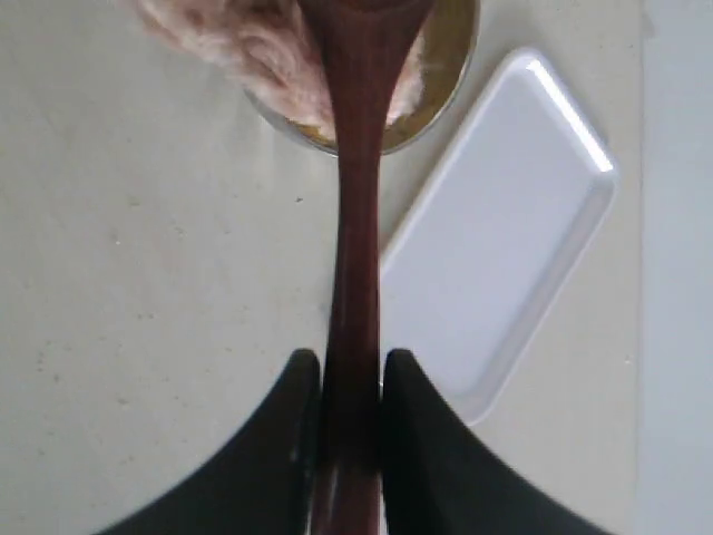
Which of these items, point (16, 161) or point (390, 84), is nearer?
point (390, 84)

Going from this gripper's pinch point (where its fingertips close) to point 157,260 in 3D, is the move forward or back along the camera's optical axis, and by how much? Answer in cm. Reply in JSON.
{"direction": "forward", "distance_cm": 17.2}

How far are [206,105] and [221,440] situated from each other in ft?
0.663

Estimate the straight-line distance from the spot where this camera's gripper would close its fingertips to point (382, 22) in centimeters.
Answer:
8.4

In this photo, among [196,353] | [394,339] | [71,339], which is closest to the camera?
[71,339]

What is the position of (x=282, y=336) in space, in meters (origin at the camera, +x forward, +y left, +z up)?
(0.348, 0.045, -0.058)

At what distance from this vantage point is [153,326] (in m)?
0.300

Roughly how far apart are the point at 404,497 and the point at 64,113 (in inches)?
9.47

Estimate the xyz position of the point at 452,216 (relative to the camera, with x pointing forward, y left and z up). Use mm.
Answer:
(402, -72, 20)

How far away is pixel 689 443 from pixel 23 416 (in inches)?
25.07

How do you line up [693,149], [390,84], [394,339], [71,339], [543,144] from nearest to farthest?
[390,84] < [71,339] < [394,339] < [543,144] < [693,149]

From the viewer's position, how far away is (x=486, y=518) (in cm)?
6.2

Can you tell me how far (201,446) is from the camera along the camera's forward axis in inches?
13.21

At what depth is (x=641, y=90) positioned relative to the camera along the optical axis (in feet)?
1.609

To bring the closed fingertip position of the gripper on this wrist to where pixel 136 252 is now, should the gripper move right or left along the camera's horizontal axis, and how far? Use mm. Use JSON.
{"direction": "left", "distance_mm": 112}

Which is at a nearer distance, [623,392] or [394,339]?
[394,339]

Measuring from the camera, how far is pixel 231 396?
13.32 inches

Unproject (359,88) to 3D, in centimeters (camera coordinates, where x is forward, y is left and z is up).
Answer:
(12.3, -0.1, 3.5)

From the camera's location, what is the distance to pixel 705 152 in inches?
18.45

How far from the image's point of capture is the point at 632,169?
51.4 centimetres

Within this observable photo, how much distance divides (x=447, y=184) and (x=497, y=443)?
26.6 cm

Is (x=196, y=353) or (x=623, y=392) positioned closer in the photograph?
(x=196, y=353)

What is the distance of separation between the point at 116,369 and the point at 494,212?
11.16 inches

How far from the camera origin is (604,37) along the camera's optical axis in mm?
445

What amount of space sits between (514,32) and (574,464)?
462mm

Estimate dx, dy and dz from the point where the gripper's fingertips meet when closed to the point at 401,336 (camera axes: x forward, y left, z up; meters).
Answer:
(0.284, -0.036, -0.036)

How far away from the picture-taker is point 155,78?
10.63 inches
